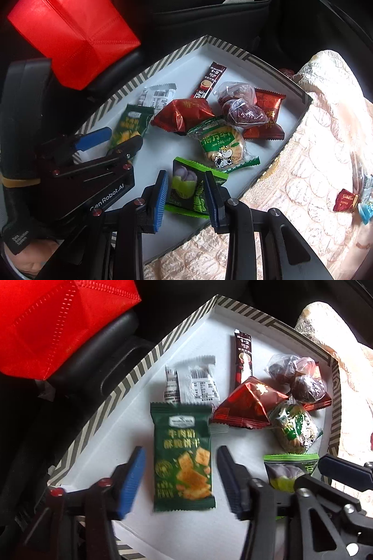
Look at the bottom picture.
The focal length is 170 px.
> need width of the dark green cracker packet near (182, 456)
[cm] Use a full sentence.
The width across the dark green cracker packet near (182, 456) works out to 4.6 centimeters.
